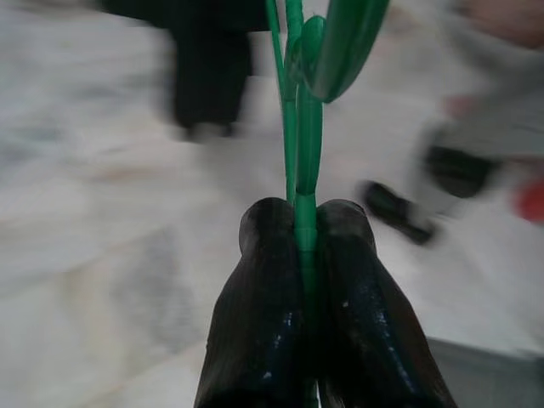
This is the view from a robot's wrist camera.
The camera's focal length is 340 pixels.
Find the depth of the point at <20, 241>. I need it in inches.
The camera sees the point at <20, 241> at a depth of 28.5 inches.

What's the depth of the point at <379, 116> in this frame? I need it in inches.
The point at <379, 116> appears at a camera distance of 31.0 inches.

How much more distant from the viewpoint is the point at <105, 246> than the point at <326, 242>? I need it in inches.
Along the depth axis, the point at <105, 246> lies beyond the point at <326, 242> by 25.4 inches.

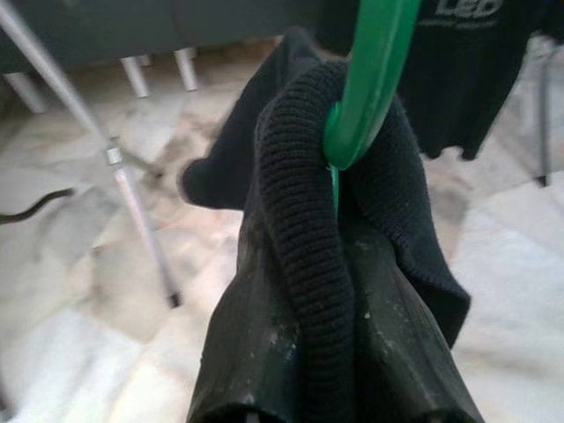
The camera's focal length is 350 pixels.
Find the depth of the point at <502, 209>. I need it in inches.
The camera sees the point at <502, 209> at a depth of 36.8 inches.

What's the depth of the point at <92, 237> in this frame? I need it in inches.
The point at <92, 237> appears at a camera distance of 37.1 inches.

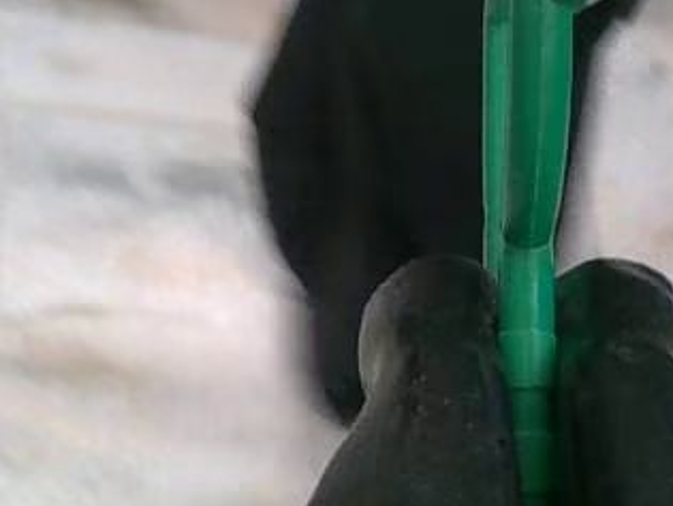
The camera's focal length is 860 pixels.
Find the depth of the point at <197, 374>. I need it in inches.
The camera sees the point at <197, 374> at a depth of 31.1 inches.

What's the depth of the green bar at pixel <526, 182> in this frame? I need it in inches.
The green bar at pixel <526, 182> appears at a camera distance of 3.2 inches.

